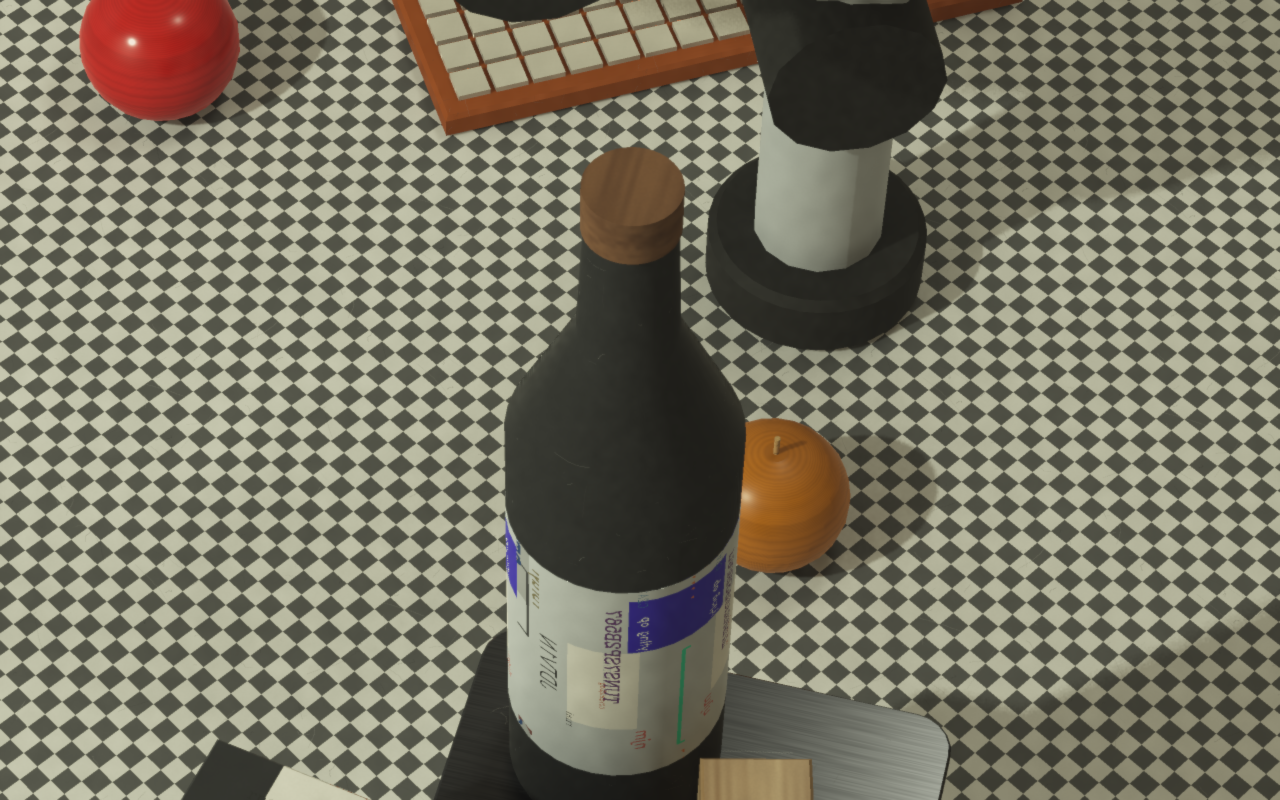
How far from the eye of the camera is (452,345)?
153.1 centimetres

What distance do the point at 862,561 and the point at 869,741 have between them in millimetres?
274

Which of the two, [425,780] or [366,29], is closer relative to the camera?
[425,780]

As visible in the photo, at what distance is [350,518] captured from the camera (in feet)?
4.823

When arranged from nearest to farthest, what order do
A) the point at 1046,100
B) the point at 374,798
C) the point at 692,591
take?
the point at 692,591, the point at 374,798, the point at 1046,100

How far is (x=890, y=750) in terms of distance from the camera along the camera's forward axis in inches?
46.92

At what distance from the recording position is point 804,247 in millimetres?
1506

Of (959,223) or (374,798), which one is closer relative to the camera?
(374,798)

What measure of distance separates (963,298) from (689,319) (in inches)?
5.08

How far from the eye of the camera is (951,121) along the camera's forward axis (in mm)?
1622

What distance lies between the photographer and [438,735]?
4.603ft

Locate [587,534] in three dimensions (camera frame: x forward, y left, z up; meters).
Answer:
(1.027, 0.016, -0.041)

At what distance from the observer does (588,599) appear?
1055 millimetres

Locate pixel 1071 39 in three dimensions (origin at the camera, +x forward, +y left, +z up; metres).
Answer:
(1.658, -0.215, 0.179)

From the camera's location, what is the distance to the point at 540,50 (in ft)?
5.330

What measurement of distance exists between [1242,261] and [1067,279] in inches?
3.33

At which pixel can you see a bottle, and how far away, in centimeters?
(621, 515), 101.9 centimeters
